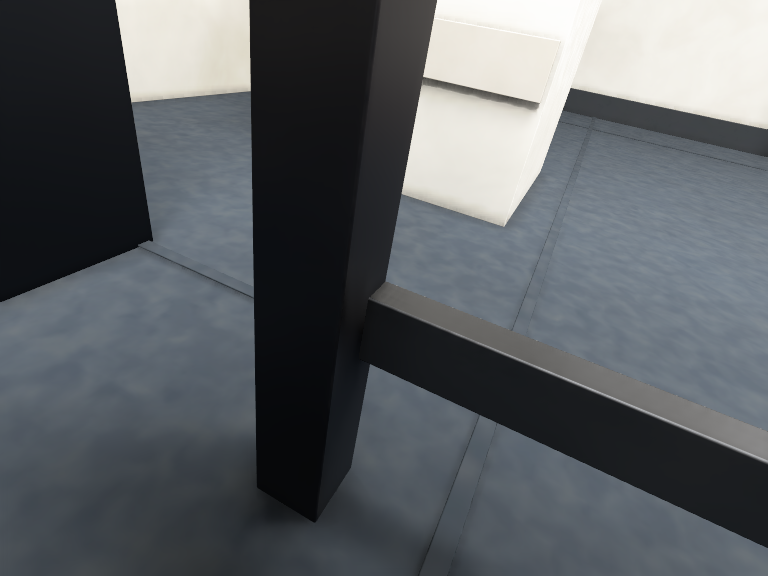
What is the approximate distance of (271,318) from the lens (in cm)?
29.7

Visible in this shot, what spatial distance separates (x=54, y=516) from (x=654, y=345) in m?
0.85

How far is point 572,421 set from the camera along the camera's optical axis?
0.27 m

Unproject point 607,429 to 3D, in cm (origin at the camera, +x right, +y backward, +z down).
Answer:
(14.0, -26.4, 8.8)

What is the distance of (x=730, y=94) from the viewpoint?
2863 mm

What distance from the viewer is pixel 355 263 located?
0.26 meters

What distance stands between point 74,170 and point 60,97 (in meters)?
0.10

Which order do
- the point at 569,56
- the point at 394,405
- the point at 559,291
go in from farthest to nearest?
the point at 569,56 > the point at 559,291 > the point at 394,405

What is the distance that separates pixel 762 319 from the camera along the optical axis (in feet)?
2.91

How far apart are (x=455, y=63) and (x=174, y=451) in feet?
3.06

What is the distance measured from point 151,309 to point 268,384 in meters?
0.38

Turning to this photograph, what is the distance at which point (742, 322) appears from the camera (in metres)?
0.86

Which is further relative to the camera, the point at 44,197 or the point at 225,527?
the point at 44,197

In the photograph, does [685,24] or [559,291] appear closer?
[559,291]

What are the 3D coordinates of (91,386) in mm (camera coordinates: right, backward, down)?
(-339, -491, 114)

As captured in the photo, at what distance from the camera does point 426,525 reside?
415 millimetres

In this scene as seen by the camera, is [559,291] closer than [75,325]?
No

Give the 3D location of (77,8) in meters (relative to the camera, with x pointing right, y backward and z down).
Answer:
(-0.391, -0.539, -0.356)

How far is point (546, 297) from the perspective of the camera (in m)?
0.82

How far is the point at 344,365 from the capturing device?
309 mm

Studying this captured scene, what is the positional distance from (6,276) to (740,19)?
3880 millimetres

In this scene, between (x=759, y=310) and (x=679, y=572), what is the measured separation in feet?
2.51

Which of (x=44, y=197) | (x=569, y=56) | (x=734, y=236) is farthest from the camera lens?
(x=734, y=236)
